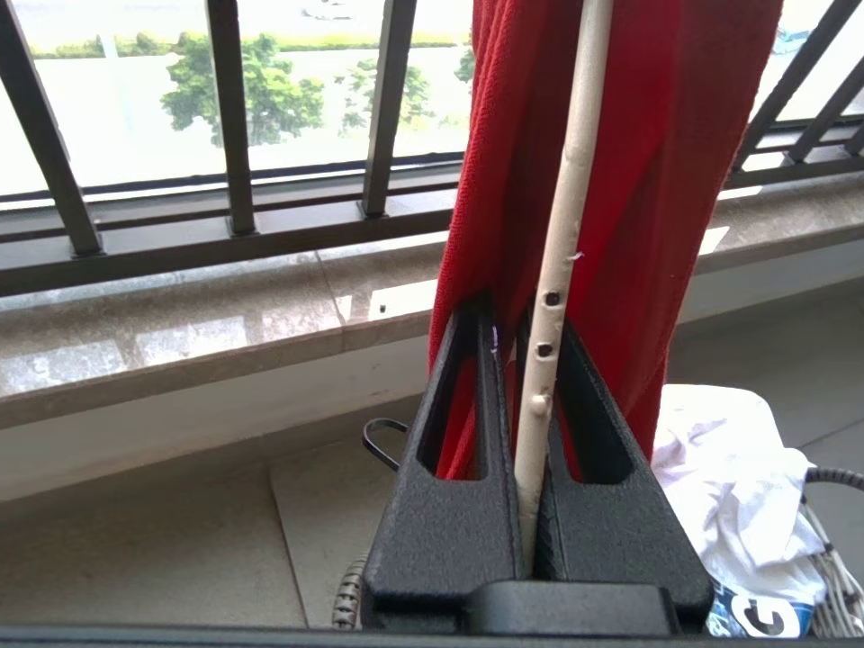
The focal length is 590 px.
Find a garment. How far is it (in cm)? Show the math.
Position in the image: (731, 475)
Endpoints: (720, 387), (750, 594)
Size in pixels = sqrt((750 - 720)**2 + (594 - 387)**2) = 209 px
Physical size ~ 17.0 cm
Depth = focal length * physical size / size in pixels = 590 * 17.0 / 209 = 48.0 cm
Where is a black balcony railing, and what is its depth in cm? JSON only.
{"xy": [239, 214], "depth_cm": 53.2}
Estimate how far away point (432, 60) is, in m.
0.591
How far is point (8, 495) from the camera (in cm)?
61.0
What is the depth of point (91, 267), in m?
0.504
